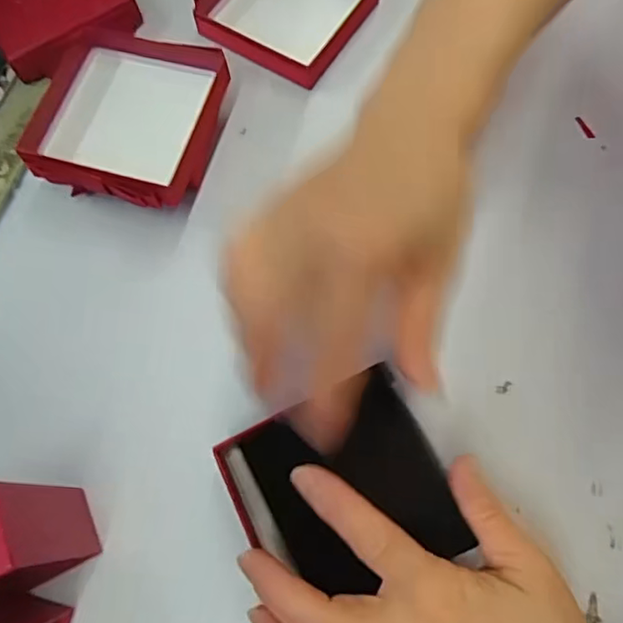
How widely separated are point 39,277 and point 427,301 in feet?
0.758

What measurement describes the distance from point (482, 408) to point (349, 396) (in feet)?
0.371

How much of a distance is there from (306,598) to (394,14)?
35.9 centimetres

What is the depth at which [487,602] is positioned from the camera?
22.4 cm

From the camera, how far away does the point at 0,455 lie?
30.1 cm

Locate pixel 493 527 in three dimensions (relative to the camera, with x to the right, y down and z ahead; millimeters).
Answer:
(74, 87, 238)

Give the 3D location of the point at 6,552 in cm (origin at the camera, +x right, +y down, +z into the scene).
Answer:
(-10.7, 8.4, 20.5)

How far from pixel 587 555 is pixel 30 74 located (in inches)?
16.79

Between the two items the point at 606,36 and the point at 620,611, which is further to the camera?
the point at 606,36

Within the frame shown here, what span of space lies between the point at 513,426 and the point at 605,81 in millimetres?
228

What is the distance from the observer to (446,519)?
0.243 m

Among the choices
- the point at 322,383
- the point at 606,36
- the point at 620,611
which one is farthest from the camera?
the point at 606,36

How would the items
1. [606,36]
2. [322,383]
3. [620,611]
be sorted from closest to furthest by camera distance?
[322,383] → [620,611] → [606,36]

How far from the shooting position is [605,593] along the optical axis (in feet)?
0.896

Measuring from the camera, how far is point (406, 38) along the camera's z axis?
0.838 feet

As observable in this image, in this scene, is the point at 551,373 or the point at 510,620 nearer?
the point at 510,620

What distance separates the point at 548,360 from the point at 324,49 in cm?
22.9

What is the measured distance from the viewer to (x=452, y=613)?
223 mm

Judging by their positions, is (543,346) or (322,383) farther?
(543,346)

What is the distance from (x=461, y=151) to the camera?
0.236 meters

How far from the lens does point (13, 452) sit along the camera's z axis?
0.302 meters

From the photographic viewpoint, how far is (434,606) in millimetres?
223

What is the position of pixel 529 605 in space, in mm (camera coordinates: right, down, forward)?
(84, 113, 226)
